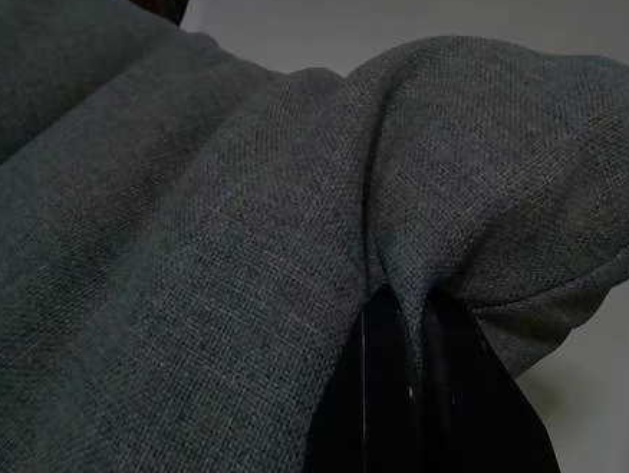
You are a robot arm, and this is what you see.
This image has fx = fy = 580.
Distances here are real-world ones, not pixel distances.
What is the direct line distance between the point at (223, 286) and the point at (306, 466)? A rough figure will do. The Euclidean distance from the point at (223, 286) to the point at (306, 466) measures 4 cm.
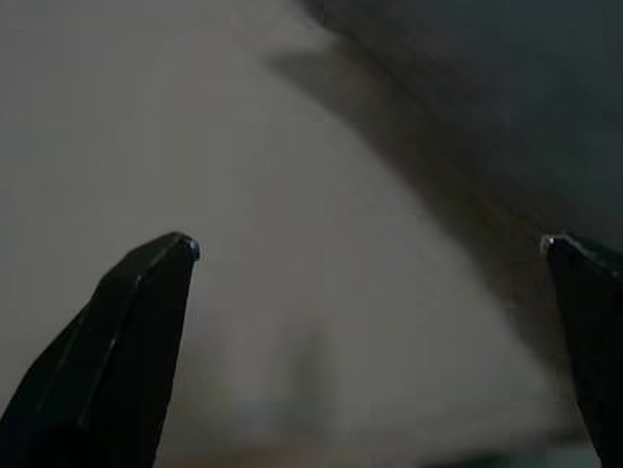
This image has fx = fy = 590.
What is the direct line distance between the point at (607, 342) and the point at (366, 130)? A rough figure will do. The Euclidean distance from the point at (607, 342) to the point at (366, 130) measures 24 cm.
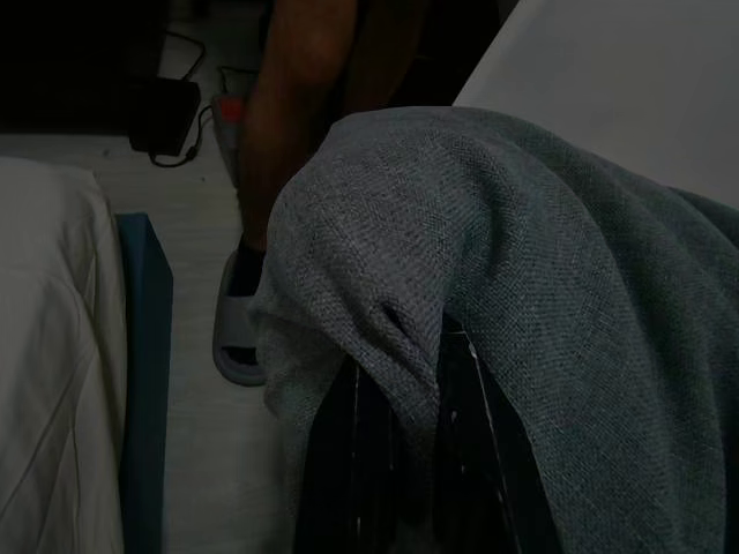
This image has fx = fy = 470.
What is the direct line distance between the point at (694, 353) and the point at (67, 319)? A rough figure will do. The Euclidean distance from the point at (694, 353) to the point at (67, 319) measures 50 cm.
